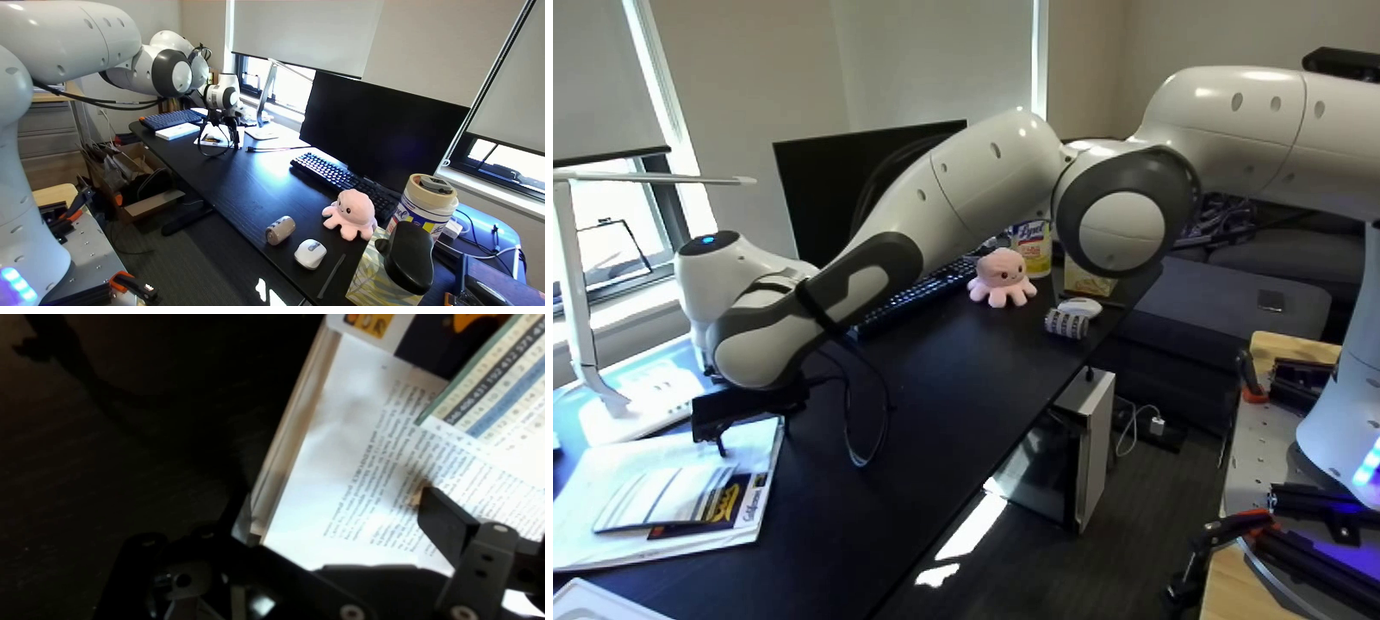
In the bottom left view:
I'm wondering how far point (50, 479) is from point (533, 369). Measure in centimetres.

That's roughly 21 cm.

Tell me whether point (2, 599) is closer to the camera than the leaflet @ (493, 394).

no

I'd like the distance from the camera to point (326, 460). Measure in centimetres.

Close to 14 cm.

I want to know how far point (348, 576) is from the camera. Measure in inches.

About 4 in from the camera.

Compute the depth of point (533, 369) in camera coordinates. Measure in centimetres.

About 12 cm.

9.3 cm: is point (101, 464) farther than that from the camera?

yes

